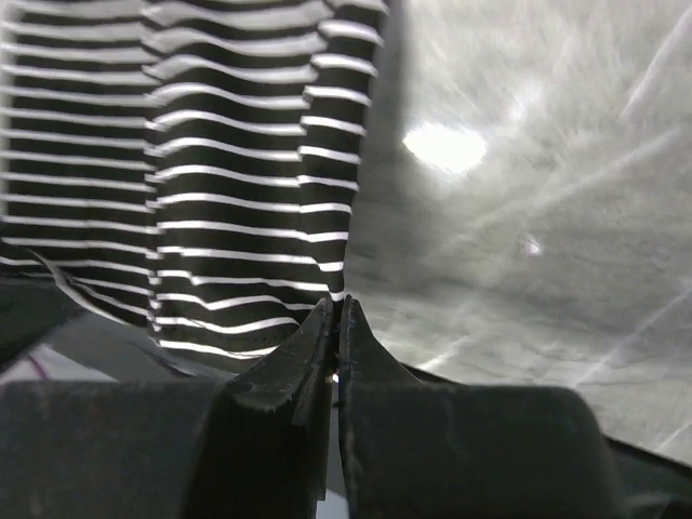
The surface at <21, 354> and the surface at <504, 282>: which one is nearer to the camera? the surface at <504, 282>
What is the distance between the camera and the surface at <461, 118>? 14.4 centimetres
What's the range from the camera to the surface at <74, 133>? 19.1 centimetres
